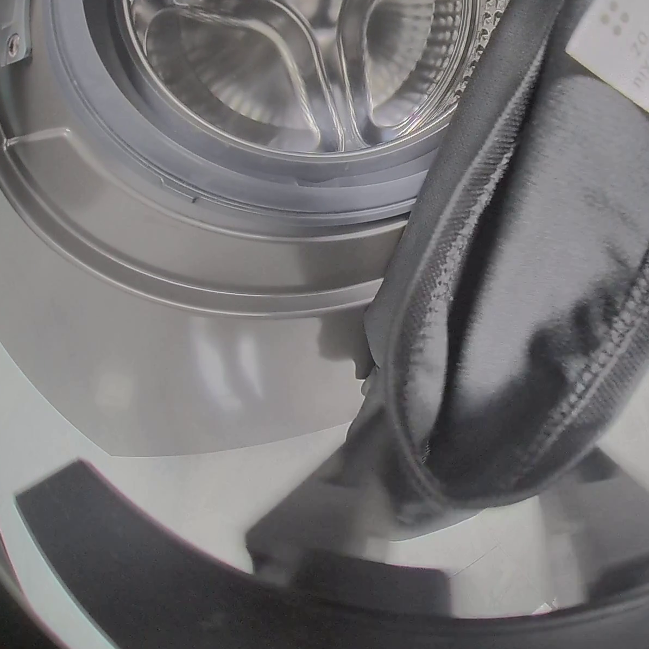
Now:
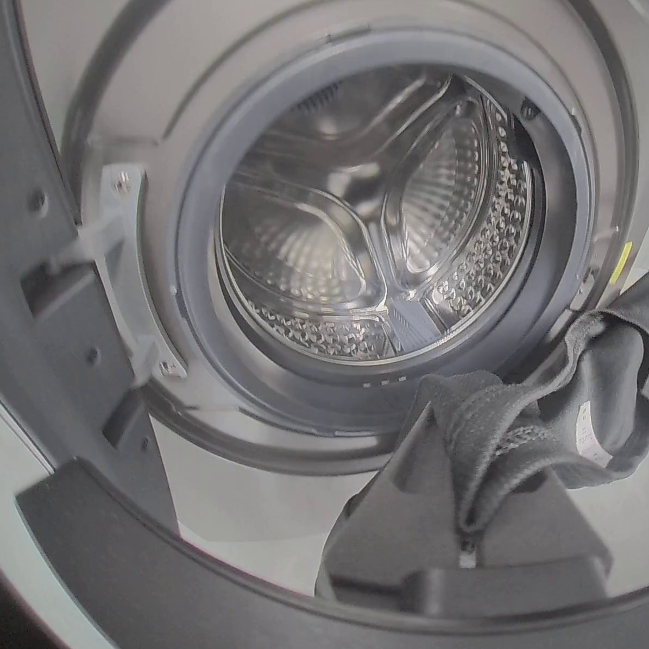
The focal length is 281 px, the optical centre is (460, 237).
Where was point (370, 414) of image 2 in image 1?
[265, 186]
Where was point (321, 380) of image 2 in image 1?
[211, 154]
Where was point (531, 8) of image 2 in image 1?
out of view
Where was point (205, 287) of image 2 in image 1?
moved
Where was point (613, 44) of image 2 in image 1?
out of view
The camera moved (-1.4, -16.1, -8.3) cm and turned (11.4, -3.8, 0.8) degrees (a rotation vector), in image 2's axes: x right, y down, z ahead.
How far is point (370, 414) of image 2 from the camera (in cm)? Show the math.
In image 1: (265, 186)
Lens distortion: too large to triangulate
Depth ≈ 22.5 cm
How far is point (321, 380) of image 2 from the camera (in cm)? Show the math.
In image 1: (211, 154)
Lens distortion: too large to triangulate
Depth ≈ 23.9 cm
